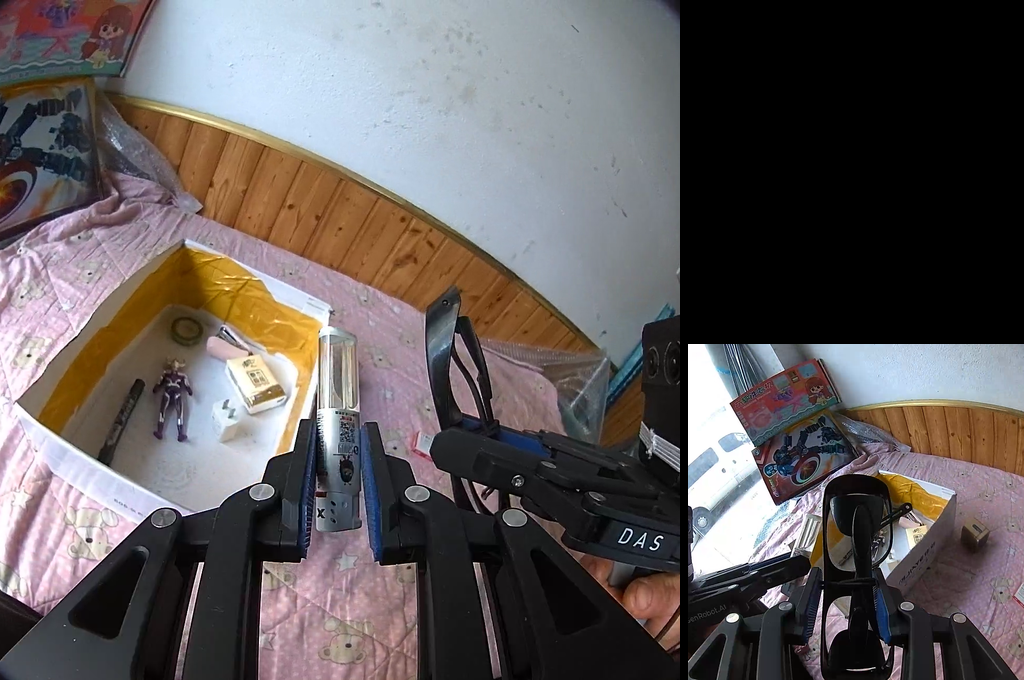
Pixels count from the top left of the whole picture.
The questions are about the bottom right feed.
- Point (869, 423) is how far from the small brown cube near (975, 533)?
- Roughly 702mm
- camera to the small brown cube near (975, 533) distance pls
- Roughly 314mm
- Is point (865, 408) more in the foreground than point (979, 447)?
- No
